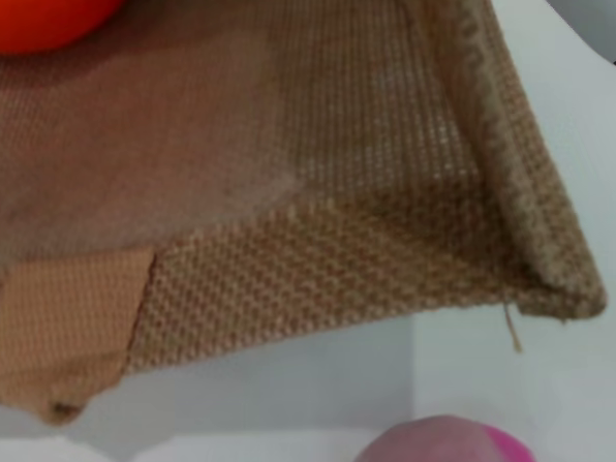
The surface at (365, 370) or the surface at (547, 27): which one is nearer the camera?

The surface at (365, 370) is nearer.

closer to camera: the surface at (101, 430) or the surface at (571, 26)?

The surface at (101, 430) is nearer.

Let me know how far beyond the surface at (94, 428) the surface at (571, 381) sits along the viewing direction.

Estimated 1.7 inches.

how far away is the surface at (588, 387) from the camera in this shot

9.4 inches.

